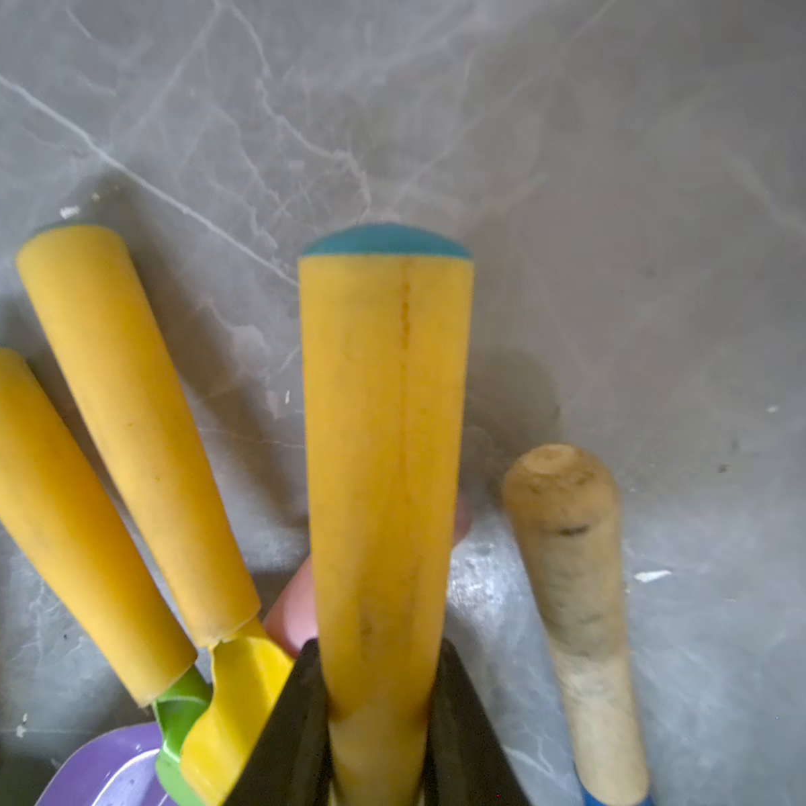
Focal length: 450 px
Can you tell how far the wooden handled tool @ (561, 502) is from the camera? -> 93 millimetres
